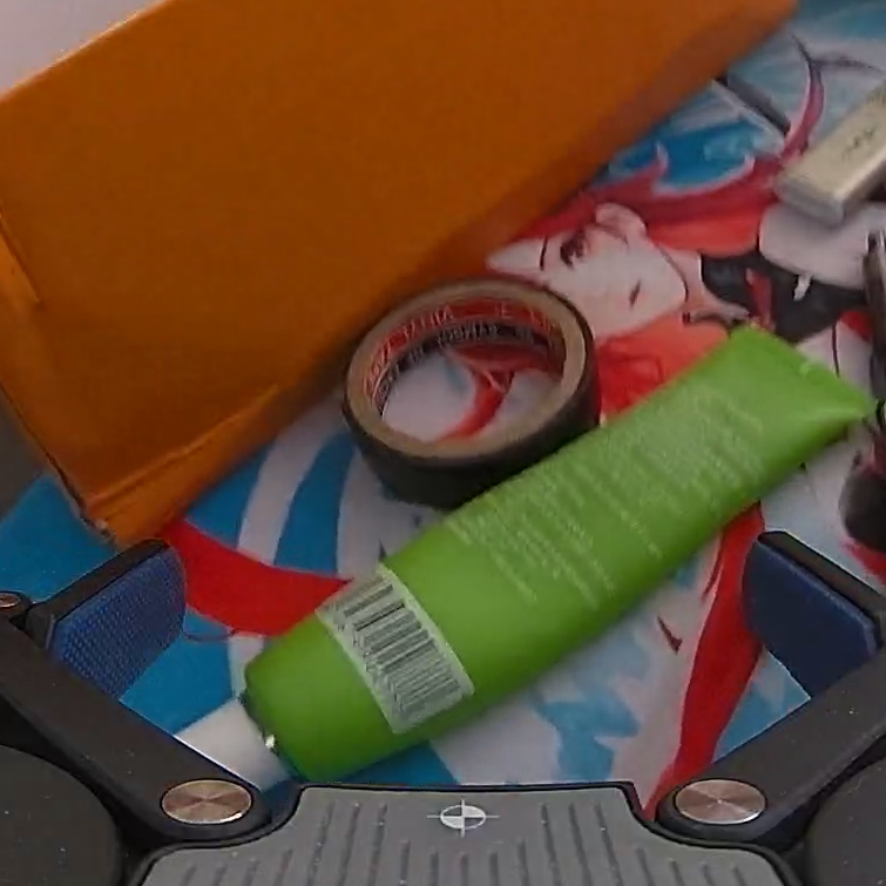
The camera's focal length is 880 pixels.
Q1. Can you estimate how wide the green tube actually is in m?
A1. 0.033 metres.

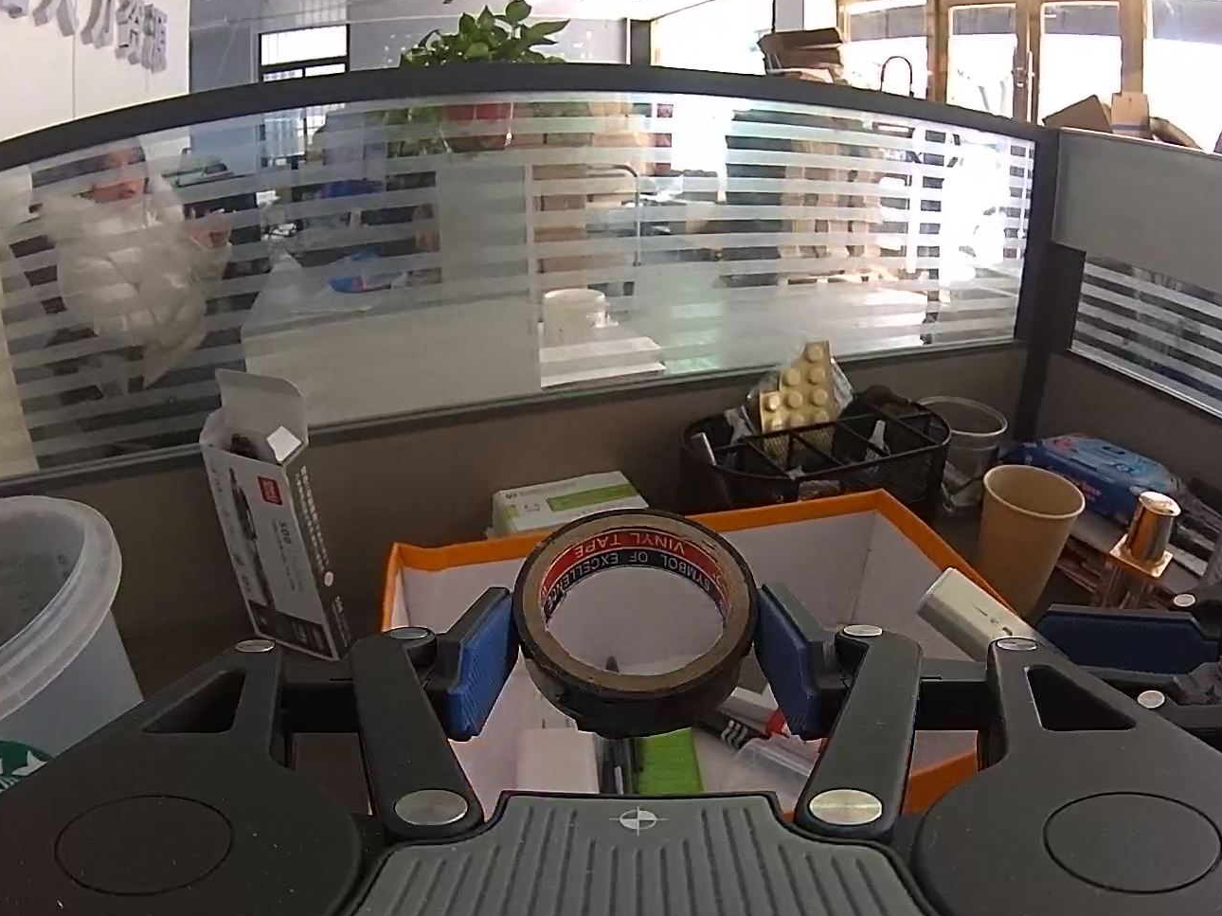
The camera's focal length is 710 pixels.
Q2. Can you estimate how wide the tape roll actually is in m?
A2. 0.048 metres.

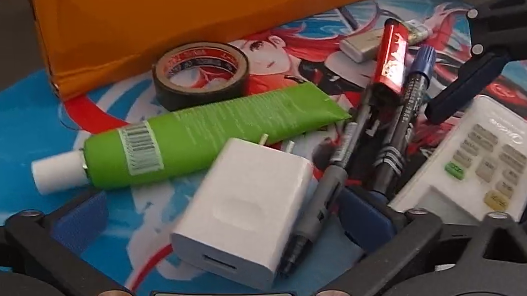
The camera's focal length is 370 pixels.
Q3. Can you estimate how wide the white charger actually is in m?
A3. 0.038 metres.

